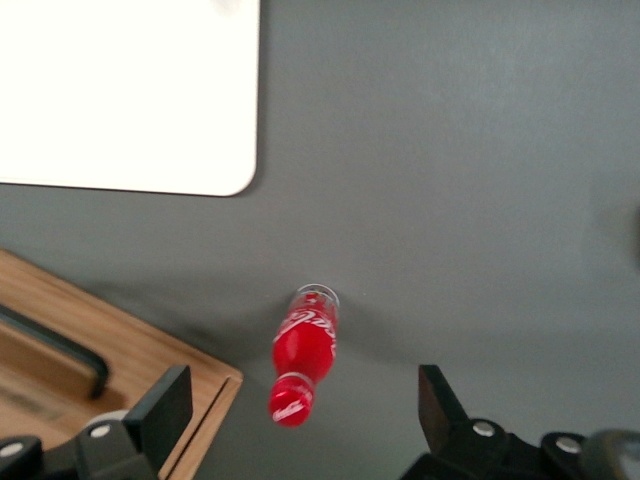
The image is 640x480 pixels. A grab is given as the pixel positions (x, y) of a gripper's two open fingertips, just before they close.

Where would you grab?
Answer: [[245, 369], [345, 388]]

